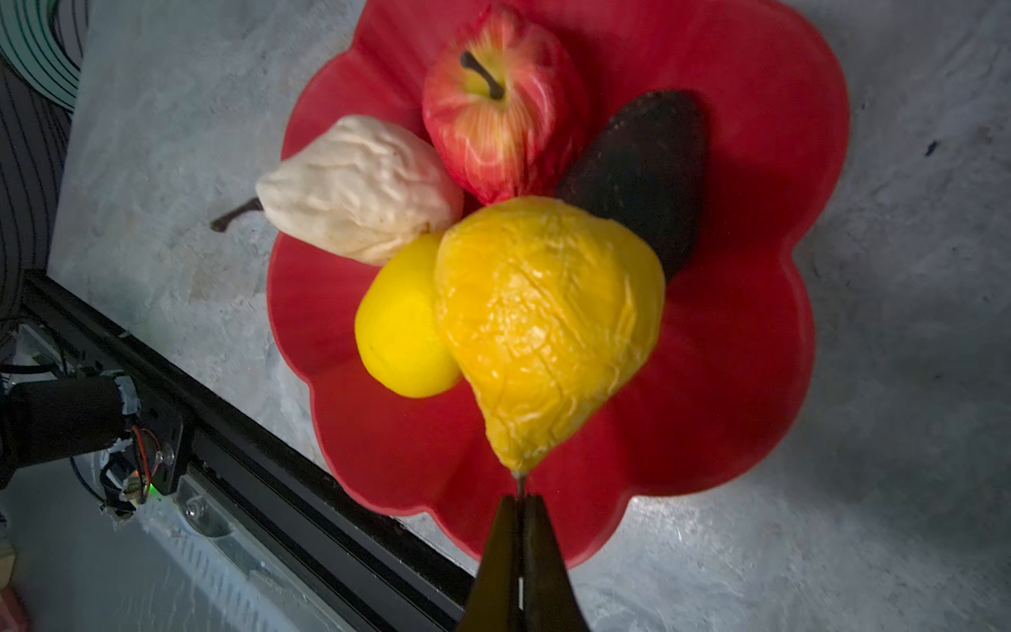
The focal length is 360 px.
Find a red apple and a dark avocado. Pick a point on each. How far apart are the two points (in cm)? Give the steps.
Red apple: pixel (503, 99), depth ≈ 12.3 cm
Dark avocado: pixel (633, 180), depth ≈ 11.4 cm
Difference across the image ≈ 5.1 cm
Depth difference = 12.3 - 11.4 = 0.9 cm
Distance = sqrt(difference across the image^2 + depth difference^2) = sqrt(5.1^2 + 0.9^2) = 5.2 cm
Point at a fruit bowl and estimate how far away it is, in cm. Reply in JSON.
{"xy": [703, 413], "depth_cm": 12.4}
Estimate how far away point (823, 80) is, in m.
0.105
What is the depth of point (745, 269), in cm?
12.0
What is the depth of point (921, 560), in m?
0.129
